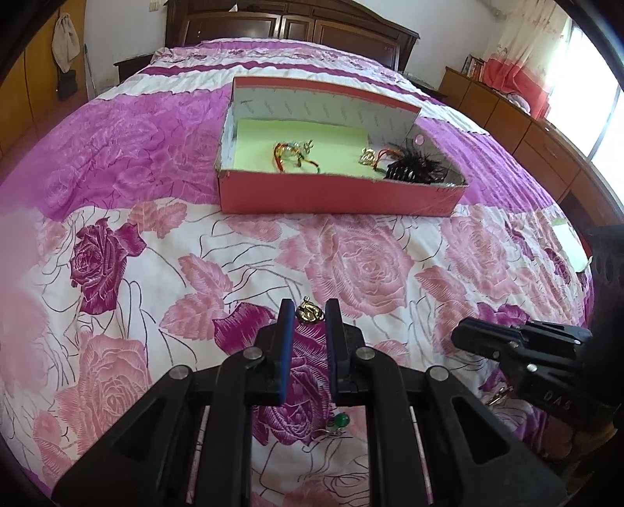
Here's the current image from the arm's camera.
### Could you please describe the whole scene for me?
A bedroom is seen from above a bed with a floral sheet in white, pink and purple, where an open red box holds a few small accessories. Black gripper jaws reach in from the bottom of the view, with small shiny items near them, and another black gripper is at the right. Behind the bed is a dark wooden headboard, with wooden cabinets and a bright curtained window on the right.

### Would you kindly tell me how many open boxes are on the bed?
There is one open box on the bed.

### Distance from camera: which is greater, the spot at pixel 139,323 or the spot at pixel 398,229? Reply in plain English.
The spot at pixel 398,229, I'd say.

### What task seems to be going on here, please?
It looks like small accessories are being picked up from the bed, probably to be put into the box.

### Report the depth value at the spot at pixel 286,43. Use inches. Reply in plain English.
It's about 42.2 inches away.

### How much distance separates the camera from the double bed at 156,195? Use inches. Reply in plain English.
7.6 inches or so.

